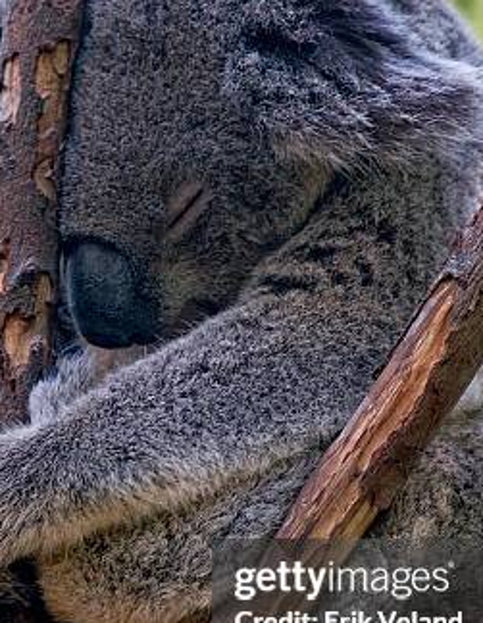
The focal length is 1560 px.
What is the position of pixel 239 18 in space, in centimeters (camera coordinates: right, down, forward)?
(0, -64, 345)

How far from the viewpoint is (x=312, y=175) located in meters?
3.42

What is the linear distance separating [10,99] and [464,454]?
120cm

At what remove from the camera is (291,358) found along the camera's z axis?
122 inches

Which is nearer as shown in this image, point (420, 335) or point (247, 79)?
point (420, 335)

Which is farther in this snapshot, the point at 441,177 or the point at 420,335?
the point at 441,177

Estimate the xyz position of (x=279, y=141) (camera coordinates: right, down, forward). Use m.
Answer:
(0.08, -0.36, 3.34)

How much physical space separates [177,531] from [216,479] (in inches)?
5.0

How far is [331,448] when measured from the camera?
8.92 feet

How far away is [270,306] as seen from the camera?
320 centimetres

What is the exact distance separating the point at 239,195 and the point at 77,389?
1.81 ft

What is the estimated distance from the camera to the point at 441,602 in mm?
3030

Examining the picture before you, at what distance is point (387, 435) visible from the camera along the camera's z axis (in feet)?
8.64

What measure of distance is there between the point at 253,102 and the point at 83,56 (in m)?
0.41

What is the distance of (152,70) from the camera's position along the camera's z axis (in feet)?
11.3

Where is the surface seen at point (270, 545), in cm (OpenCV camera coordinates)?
(5, 42, 278)

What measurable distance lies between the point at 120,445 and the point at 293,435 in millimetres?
333

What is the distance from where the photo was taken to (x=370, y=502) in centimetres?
267

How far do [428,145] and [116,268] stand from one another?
0.70m

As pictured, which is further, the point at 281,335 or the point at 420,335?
the point at 281,335

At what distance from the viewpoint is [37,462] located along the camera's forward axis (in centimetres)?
295
